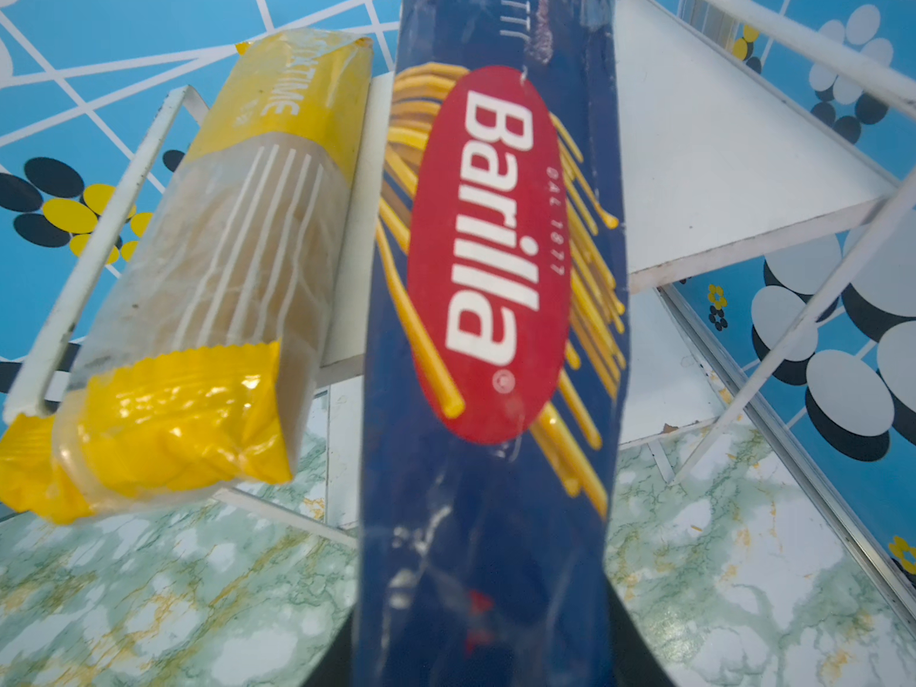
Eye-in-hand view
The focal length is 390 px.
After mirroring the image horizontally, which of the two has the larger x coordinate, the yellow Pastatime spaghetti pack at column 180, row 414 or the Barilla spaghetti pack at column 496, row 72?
The yellow Pastatime spaghetti pack
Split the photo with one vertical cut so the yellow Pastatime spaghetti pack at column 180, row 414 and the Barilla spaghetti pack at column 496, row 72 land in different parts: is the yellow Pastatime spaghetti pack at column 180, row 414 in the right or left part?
Left
